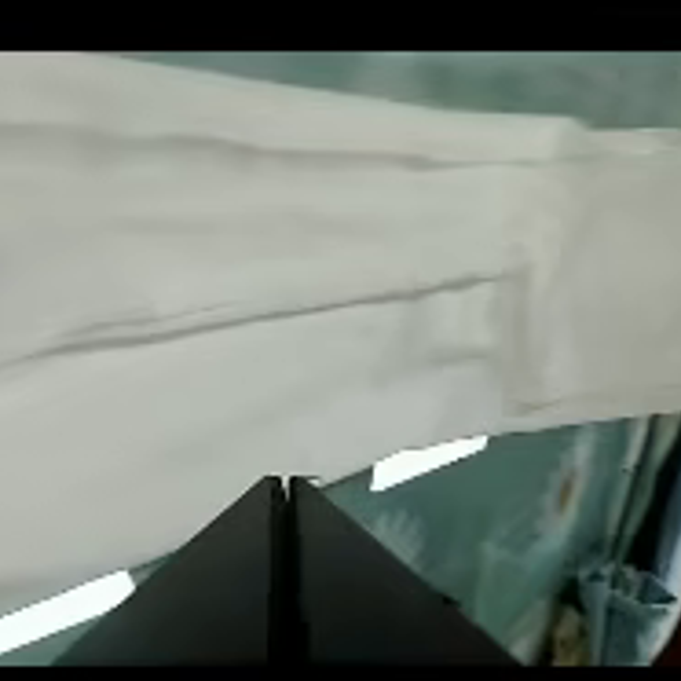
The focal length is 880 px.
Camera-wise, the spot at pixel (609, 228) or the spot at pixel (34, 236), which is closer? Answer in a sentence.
Between the spot at pixel (609, 228) and the spot at pixel (34, 236), the one that comes first in depth is the spot at pixel (34, 236).

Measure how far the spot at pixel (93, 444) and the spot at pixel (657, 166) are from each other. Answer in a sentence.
The spot at pixel (93, 444) and the spot at pixel (657, 166) sit about 50.6 cm from each other.

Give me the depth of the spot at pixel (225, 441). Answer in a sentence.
Measured from the camera, the spot at pixel (225, 441) is 31.5 cm away.

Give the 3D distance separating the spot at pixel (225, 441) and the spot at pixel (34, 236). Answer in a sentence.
Taking depth into account, the spot at pixel (225, 441) and the spot at pixel (34, 236) are 11.5 cm apart.

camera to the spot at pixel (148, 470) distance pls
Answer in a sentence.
Along the camera's viewing axis, the spot at pixel (148, 470) is 28.5 cm out.

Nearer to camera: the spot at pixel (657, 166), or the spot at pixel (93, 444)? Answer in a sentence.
Looking at the spot at pixel (657, 166) and the spot at pixel (93, 444), the camera sits closer to the spot at pixel (93, 444).

